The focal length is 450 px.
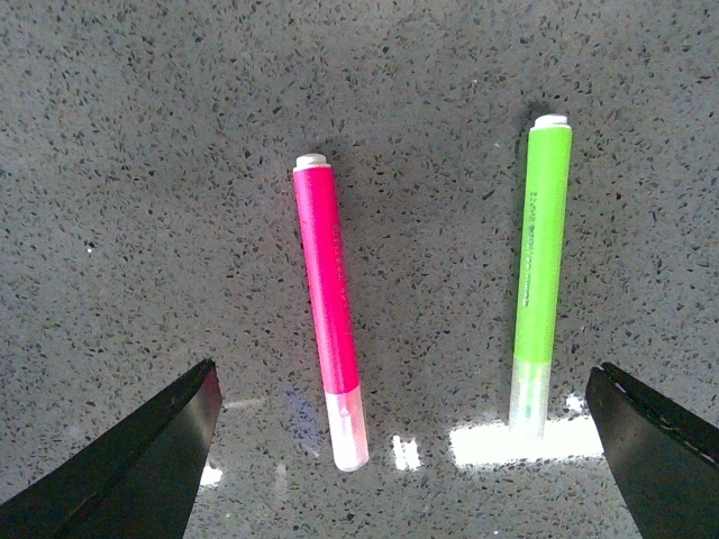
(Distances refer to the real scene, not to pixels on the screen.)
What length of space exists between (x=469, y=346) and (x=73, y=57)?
20.4 centimetres

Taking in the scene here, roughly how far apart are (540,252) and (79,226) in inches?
7.62

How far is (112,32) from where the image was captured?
0.180 meters

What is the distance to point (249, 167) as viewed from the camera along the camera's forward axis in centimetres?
18.5

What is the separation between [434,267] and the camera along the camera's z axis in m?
0.186

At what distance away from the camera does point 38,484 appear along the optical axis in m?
0.064

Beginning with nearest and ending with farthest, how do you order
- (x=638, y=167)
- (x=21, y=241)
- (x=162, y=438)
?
1. (x=162, y=438)
2. (x=638, y=167)
3. (x=21, y=241)

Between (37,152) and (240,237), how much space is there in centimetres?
9.5

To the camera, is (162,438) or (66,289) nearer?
(162,438)

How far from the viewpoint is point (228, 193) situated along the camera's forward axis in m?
0.188

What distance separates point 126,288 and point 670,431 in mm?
198

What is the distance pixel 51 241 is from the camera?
0.640 ft

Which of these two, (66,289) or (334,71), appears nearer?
(334,71)

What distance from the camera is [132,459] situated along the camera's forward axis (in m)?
0.069

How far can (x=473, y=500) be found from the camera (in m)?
0.203

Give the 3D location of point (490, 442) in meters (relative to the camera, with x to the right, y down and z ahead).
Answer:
(0.058, 0.075, 0.198)

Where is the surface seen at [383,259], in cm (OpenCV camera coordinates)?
(1.0, -0.6, 18.7)
